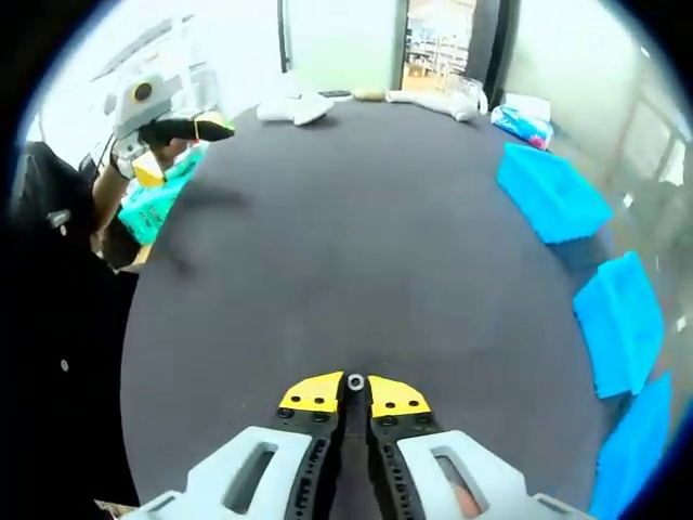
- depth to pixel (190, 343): 12.5 cm
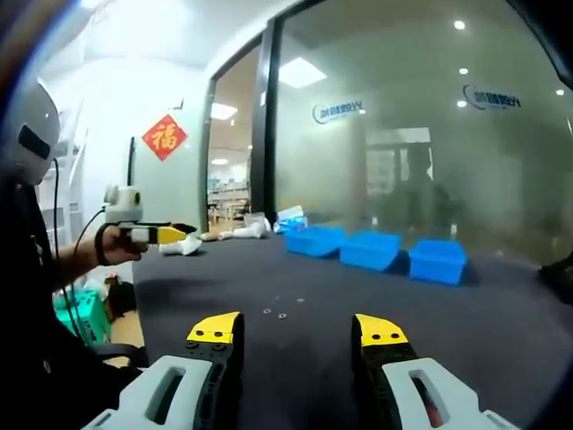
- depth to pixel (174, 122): 146.9 cm
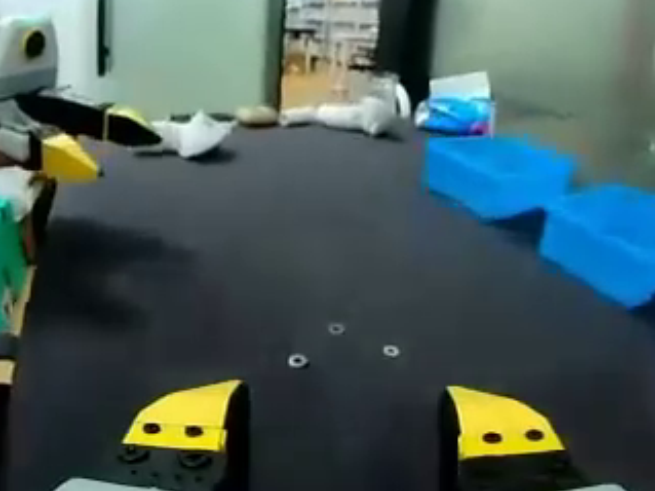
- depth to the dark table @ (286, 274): 32.2 cm
